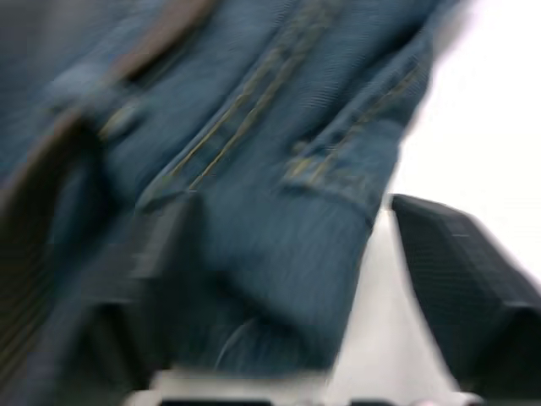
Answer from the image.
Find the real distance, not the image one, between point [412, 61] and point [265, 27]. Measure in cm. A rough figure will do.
around 6 cm
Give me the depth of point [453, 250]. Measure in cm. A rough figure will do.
around 7 cm
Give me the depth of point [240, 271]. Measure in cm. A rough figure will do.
around 10 cm
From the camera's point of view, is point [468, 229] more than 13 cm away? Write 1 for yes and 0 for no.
0
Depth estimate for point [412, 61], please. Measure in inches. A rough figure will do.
around 5 in
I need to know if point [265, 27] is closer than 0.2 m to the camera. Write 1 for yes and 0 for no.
1
